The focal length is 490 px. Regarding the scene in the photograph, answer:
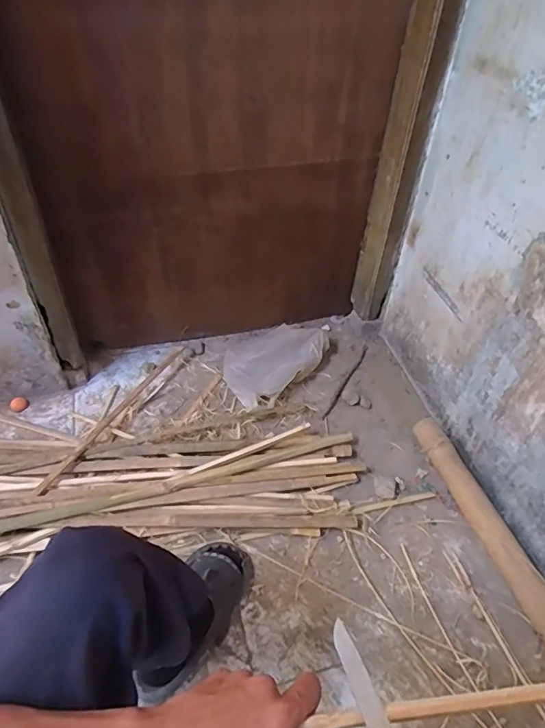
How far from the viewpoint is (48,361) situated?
1.291 meters

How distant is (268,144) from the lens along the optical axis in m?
1.171

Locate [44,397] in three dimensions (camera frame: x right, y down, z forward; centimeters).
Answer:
(-62.1, 9.2, 134.2)

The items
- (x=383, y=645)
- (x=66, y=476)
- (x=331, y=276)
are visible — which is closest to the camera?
(x=383, y=645)

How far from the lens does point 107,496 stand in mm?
1058

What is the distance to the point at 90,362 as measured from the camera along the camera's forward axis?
141.6 cm

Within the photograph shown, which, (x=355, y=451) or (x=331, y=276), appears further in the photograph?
(x=331, y=276)

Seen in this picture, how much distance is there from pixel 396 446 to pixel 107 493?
0.700 m

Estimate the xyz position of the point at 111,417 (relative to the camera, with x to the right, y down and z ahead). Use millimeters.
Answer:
(-407, 134, 1243)

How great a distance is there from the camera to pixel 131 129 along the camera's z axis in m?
1.087

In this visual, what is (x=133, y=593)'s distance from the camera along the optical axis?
471mm

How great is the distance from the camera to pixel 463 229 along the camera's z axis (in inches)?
42.06

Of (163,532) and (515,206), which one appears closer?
(515,206)

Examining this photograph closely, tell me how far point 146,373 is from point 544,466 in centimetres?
101.5

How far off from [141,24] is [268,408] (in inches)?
34.37

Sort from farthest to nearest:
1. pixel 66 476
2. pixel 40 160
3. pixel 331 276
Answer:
pixel 331 276
pixel 66 476
pixel 40 160

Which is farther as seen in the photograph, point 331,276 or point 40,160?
point 331,276

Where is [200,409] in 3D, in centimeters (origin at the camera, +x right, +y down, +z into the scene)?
(-18.9, 12.0, 129.9)

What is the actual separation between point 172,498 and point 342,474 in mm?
396

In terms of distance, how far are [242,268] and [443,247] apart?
0.551 meters

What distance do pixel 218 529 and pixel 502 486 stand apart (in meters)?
0.631

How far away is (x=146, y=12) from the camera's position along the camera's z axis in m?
0.926

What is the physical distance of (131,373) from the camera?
4.654ft
